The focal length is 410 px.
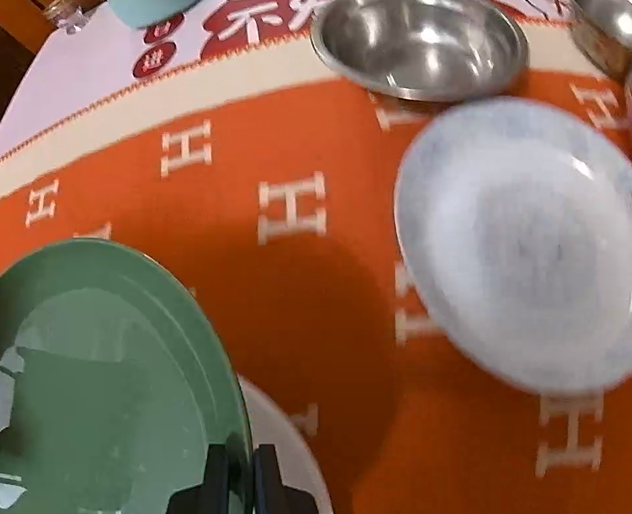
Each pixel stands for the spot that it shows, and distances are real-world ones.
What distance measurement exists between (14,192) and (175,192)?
9.66 inches

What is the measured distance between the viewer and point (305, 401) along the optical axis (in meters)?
0.215

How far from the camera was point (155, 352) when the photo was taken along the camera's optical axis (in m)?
0.131

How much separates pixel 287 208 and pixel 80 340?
0.162m

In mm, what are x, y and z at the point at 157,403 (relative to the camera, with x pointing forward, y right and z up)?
(126, -55, -50)

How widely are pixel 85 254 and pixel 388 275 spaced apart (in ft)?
0.535

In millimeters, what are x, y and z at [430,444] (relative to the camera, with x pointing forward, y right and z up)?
(192, 65, -95)

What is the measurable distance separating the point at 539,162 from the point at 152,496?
0.280 meters

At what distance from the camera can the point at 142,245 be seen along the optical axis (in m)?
0.283

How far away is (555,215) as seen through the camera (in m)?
0.220

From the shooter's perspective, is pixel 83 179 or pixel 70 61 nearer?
pixel 83 179

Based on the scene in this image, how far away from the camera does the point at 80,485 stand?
120 millimetres

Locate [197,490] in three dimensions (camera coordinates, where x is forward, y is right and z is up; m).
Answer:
(0.081, -0.027, -0.055)

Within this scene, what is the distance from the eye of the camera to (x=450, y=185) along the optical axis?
0.235 meters

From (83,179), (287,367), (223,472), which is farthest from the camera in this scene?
(83,179)

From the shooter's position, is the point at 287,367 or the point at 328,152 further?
the point at 328,152

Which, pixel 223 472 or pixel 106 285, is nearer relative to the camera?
pixel 223 472

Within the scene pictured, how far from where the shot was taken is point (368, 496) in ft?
0.613

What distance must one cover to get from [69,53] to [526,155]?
1.966 ft

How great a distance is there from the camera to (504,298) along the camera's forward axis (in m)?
0.208

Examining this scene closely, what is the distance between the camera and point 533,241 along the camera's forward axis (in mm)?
217

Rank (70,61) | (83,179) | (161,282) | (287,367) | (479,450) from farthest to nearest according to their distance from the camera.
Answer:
(70,61) > (83,179) > (287,367) > (479,450) > (161,282)

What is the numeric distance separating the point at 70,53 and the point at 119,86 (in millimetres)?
212
